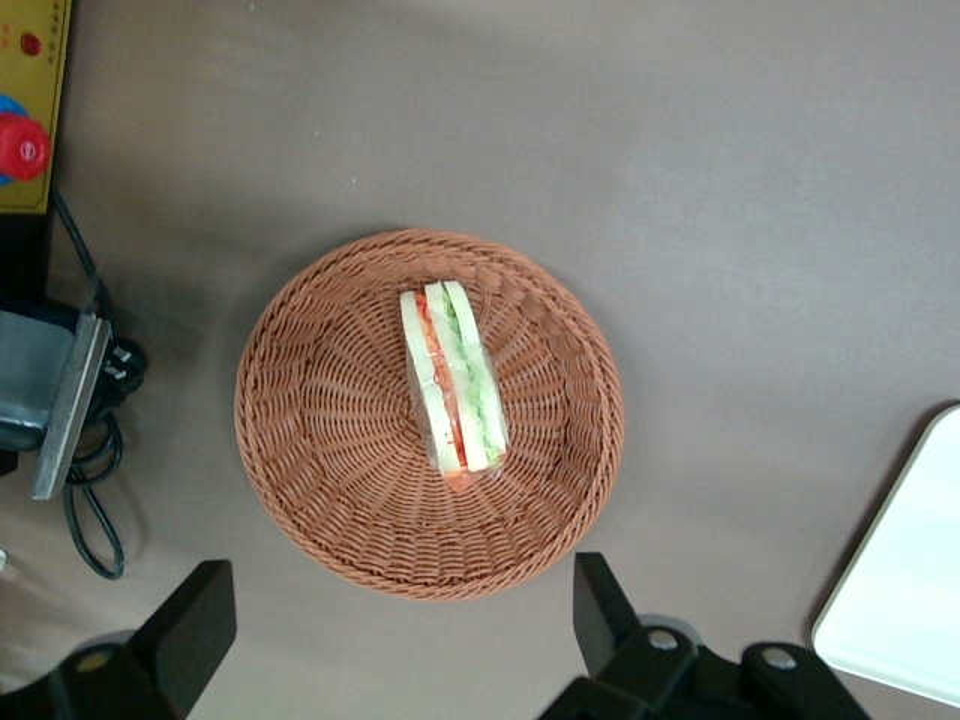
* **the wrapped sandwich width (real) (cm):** 5.5
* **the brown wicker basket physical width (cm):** 29.0
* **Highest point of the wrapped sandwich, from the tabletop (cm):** 12.9
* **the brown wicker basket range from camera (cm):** 48.5
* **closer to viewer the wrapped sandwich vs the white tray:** wrapped sandwich
